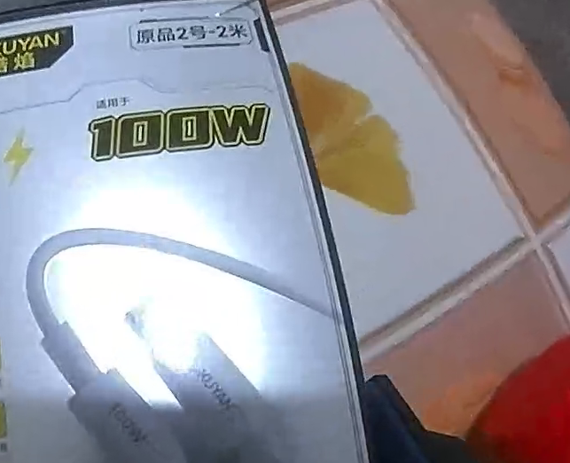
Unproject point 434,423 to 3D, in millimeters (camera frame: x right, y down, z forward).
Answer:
(41, 49, 132)

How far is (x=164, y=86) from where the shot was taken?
0.364ft

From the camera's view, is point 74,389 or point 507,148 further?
point 507,148

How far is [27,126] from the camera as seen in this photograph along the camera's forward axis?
0.337 ft

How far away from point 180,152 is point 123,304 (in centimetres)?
3.2

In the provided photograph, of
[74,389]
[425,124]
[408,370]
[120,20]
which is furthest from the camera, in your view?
[425,124]

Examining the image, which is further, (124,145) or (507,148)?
(507,148)

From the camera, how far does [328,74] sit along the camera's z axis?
0.511 ft

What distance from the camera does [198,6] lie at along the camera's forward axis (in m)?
0.120

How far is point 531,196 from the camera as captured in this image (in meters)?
0.162

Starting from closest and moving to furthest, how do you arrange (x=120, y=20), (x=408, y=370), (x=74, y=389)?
(x=74, y=389), (x=120, y=20), (x=408, y=370)

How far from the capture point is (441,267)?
0.146 metres

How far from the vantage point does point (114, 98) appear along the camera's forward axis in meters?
0.108

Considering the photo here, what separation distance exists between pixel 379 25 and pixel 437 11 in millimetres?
29

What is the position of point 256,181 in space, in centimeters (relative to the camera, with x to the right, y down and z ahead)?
(-0.5, -1.0, 10.7)

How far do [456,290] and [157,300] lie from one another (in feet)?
0.282

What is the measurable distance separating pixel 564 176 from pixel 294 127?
0.114 metres

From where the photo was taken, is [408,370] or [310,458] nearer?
[310,458]

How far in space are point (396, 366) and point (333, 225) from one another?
0.130 ft

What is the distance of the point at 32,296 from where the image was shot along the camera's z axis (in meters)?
0.092

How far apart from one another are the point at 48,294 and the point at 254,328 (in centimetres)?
3.9

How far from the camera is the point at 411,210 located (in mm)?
148

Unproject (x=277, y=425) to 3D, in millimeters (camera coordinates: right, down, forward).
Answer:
(0, 34, 93)
